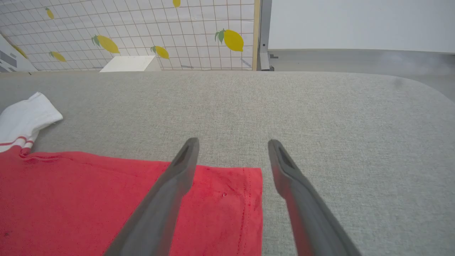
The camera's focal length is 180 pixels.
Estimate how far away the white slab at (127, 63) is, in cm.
87.5
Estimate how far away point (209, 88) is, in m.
0.270
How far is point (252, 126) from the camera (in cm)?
21.1
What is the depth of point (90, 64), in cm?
89.8
